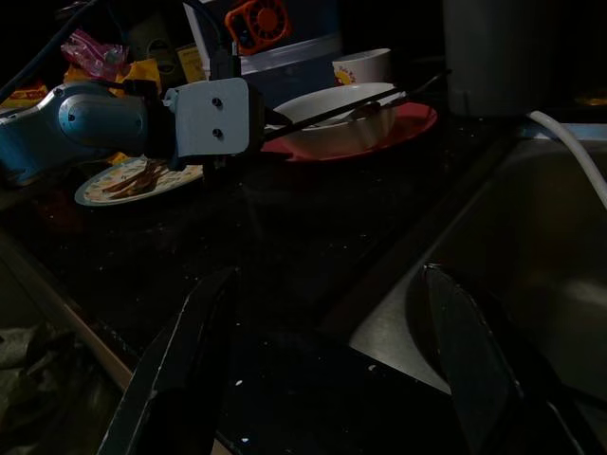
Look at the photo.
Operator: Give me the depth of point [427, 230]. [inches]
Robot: 11.8 in
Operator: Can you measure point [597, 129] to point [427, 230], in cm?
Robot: 21.8 cm
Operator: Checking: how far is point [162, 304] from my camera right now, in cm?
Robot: 27.5 cm
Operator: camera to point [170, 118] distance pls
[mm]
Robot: 283 mm
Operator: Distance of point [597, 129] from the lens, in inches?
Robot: 14.3 in
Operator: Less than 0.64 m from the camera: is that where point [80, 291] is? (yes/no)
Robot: Yes
